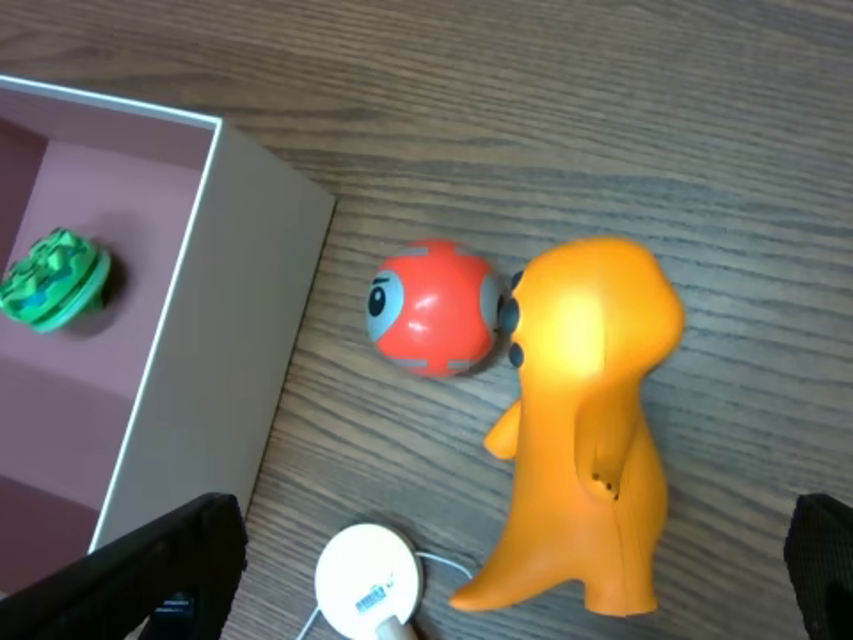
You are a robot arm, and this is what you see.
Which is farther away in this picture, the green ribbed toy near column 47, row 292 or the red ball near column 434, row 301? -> green ribbed toy
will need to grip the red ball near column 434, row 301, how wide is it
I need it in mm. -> 53
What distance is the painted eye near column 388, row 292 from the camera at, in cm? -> 22.8
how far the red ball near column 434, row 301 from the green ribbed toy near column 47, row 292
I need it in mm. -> 199
